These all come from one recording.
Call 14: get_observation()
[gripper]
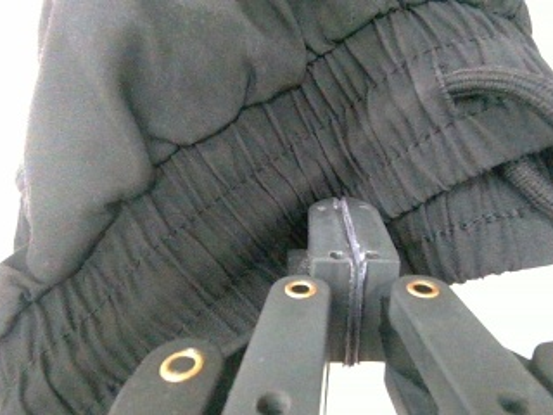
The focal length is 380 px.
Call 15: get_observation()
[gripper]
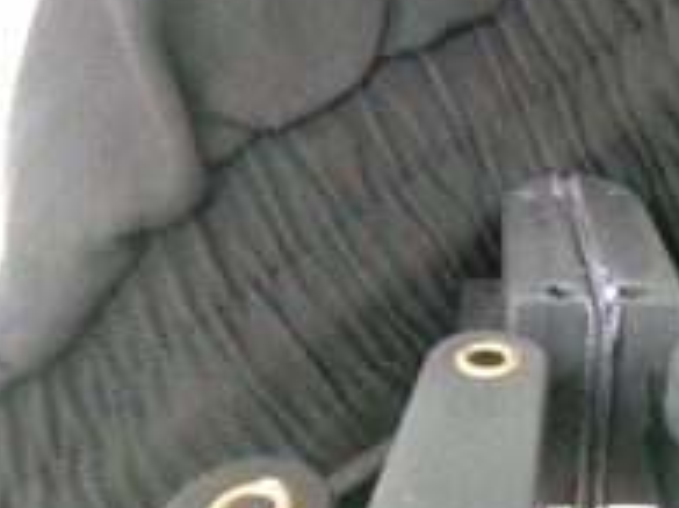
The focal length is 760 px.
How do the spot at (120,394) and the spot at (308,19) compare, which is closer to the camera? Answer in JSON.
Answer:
{"value": "spot at (308,19)"}
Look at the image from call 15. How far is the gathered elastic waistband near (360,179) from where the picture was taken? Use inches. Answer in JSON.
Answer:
{"value_in": 4.2}
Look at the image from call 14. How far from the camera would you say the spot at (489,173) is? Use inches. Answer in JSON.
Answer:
{"value_in": 3.7}
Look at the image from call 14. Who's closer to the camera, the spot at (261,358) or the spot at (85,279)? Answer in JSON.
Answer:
{"value": "spot at (261,358)"}
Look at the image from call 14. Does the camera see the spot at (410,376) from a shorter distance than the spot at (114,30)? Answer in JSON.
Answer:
{"value": true}
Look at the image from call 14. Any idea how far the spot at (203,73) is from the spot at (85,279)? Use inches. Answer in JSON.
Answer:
{"value_in": 2.9}
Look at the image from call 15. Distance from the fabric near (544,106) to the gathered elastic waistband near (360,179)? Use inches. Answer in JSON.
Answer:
{"value_in": 1.1}
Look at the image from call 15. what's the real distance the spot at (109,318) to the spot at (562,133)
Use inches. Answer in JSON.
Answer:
{"value_in": 3.0}
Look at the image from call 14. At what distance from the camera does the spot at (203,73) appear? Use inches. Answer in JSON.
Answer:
{"value_in": 4.1}
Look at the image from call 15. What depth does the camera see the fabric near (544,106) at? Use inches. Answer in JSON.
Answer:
{"value_in": 3.8}
